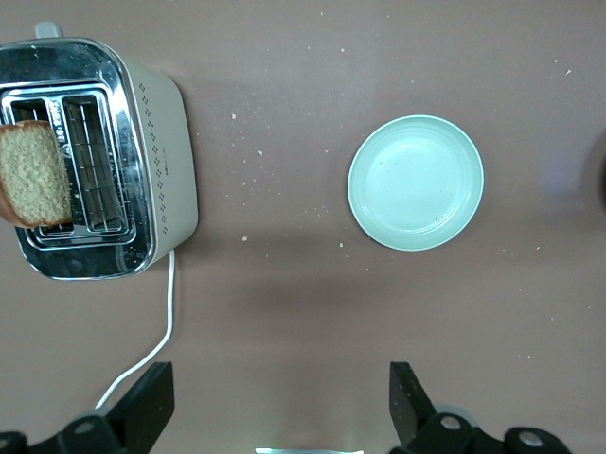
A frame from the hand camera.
Input: Which way, left or right, should the toaster be pushed, as seen from the camera, to bring it to the middle of the picture?
A) left B) right
Output: B
Input: If someone blew on the toaster from the side facing the middle of the photo, which way would it drift in the image, left or right?
A) right B) left
Output: B
Input: Say someone nudges the pale green plate seen at column 415, row 183 straight toward the middle of the picture. Would it slide right or left?
A) right B) left
Output: B
